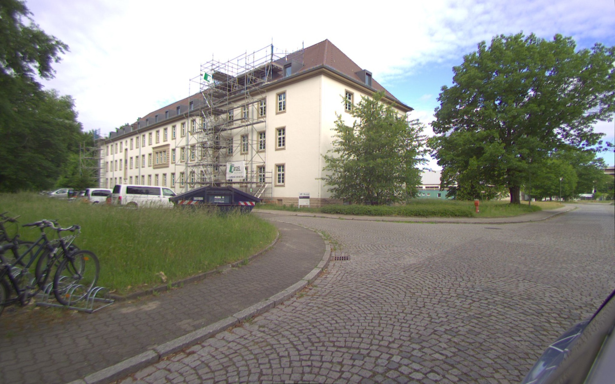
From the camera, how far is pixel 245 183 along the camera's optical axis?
114 feet

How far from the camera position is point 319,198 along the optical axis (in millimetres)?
27731

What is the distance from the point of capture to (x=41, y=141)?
33070mm

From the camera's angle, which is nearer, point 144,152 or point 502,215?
point 502,215

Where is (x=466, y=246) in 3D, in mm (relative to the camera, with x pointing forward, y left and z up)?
(8730, -4476, -1529)

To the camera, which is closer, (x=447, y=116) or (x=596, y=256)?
(x=596, y=256)

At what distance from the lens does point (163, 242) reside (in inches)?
257

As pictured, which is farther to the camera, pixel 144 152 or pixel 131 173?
pixel 131 173

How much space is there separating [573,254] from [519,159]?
958 inches

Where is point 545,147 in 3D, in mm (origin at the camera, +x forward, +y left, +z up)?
(32454, -24674, 4002)

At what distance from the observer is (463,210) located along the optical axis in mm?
21265

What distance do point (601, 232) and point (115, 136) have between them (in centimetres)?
7214

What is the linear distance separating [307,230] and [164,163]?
4290 centimetres

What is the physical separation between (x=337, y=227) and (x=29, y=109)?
142 ft

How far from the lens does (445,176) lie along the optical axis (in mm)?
63750

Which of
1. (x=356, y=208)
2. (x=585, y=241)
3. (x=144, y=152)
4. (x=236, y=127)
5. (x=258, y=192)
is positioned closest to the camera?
(x=585, y=241)

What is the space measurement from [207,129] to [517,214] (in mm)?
30074

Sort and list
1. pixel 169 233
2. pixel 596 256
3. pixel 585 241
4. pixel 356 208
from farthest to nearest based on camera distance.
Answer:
pixel 356 208
pixel 585 241
pixel 596 256
pixel 169 233

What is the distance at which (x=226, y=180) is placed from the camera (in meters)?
37.8

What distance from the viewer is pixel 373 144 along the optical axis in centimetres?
2352

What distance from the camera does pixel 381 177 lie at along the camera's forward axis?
76.4 ft

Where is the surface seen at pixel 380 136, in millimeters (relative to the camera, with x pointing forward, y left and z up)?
(22933, -5541, 3576)

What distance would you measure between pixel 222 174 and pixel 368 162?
21.3 metres
